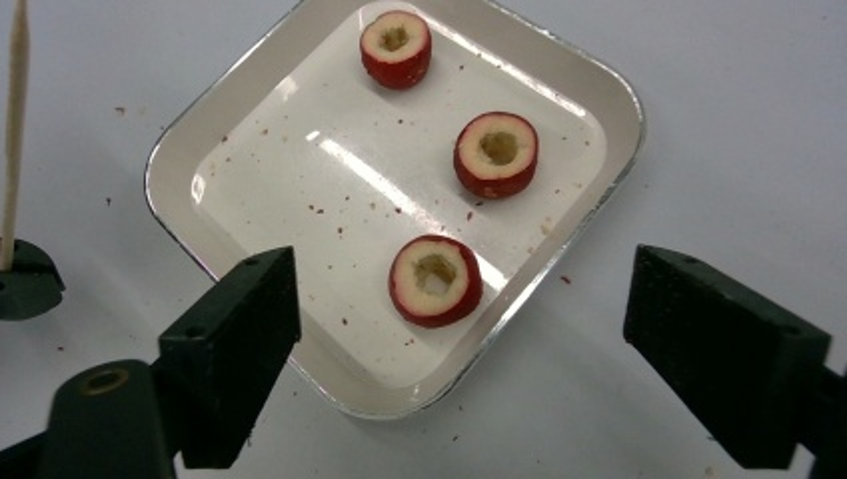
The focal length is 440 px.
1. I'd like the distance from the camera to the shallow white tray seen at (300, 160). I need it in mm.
Roughly 180mm
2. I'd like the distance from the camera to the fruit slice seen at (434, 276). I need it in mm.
Roughly 147mm
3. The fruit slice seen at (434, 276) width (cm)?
Roughly 2.9cm
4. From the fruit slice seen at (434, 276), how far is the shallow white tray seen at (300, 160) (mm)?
Roughly 78mm
